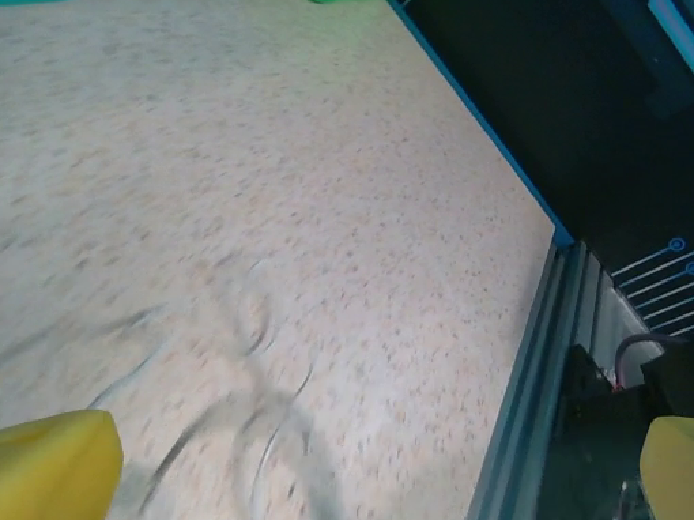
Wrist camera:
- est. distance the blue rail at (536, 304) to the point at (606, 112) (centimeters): 26
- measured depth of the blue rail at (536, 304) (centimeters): 49
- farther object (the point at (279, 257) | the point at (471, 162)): point at (471, 162)
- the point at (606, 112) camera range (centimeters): 58
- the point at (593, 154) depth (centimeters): 61
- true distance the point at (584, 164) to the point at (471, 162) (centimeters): 18
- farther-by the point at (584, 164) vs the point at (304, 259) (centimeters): 31
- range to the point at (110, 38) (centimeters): 28
